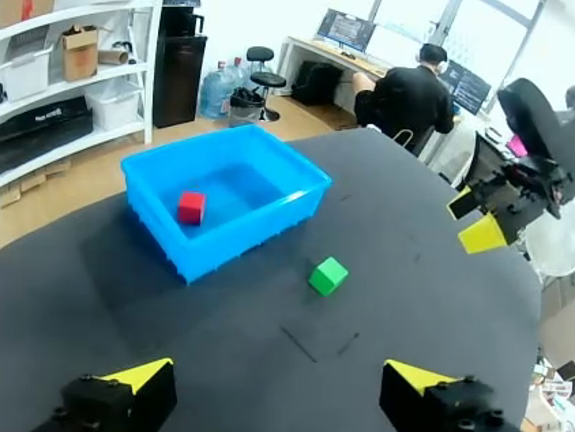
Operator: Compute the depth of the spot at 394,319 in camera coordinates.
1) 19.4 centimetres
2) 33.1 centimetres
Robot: 2) 33.1 centimetres
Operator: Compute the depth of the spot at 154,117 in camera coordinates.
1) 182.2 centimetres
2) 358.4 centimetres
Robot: 1) 182.2 centimetres
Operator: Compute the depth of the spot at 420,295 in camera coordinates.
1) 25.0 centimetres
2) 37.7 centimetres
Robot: 2) 37.7 centimetres
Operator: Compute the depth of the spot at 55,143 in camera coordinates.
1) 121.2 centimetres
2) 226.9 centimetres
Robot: 1) 121.2 centimetres
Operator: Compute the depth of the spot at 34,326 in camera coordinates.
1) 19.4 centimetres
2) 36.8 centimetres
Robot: 1) 19.4 centimetres
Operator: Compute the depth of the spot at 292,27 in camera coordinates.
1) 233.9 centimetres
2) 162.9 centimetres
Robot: 1) 233.9 centimetres
